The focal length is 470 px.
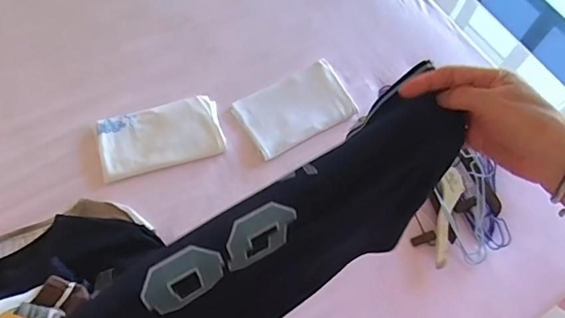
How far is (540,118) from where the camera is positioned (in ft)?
1.168

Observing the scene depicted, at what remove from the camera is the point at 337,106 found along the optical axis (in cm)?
101.8

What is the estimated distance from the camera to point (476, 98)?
384 mm

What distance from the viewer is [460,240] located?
909 mm

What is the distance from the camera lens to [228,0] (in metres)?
1.171

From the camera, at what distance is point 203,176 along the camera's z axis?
3.156 feet

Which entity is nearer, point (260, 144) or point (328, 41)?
point (260, 144)

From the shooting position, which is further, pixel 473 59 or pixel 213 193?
pixel 473 59

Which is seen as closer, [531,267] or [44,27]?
[531,267]

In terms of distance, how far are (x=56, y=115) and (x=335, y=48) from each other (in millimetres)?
648

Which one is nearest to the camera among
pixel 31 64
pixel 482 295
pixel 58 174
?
pixel 482 295

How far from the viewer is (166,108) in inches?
39.45

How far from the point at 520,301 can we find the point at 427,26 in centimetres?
66.8

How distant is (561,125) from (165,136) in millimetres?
781

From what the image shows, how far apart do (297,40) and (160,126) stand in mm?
375

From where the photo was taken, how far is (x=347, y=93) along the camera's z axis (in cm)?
103.6

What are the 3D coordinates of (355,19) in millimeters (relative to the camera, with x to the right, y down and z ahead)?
(176, -333, 1131)

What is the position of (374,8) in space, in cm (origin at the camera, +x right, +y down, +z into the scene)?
(22.5, -36.8, 115.5)

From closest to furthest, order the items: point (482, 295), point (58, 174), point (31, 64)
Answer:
point (482, 295) → point (58, 174) → point (31, 64)

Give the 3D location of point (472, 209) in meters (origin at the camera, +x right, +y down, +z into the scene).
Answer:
(0.380, 0.102, 0.944)

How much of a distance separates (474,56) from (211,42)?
0.639m

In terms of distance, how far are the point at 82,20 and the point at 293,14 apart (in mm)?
516

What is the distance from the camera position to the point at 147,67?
43.78 inches
